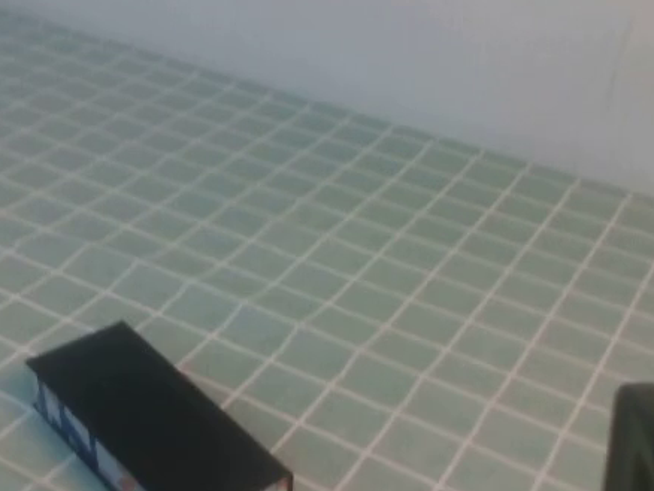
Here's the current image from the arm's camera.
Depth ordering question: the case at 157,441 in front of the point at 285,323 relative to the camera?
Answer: yes
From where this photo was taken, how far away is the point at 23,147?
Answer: 87.1 cm
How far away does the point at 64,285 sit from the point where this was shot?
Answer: 68.6 cm
